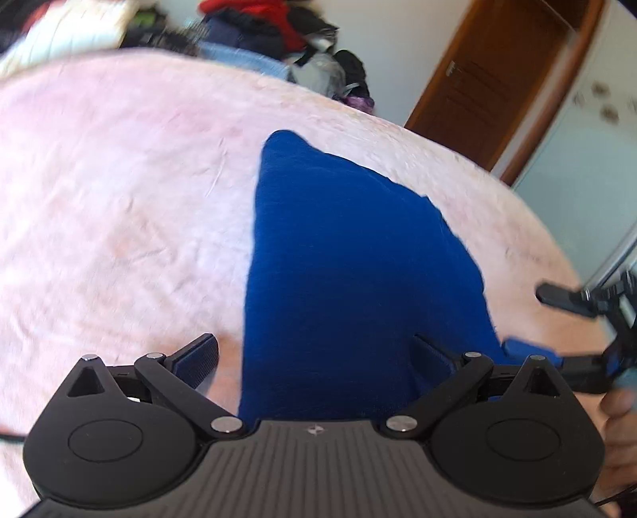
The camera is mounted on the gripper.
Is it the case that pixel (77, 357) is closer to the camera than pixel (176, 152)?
Yes
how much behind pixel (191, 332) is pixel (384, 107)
Roughly 194.4 centimeters
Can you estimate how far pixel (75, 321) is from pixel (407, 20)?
Roughly 248.0 centimeters
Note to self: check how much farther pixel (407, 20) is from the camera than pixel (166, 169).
Roughly 134.5 centimeters
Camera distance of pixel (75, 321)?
Roughly 11.6 centimeters
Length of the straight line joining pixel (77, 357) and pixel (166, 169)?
Roughly 17.5 centimeters
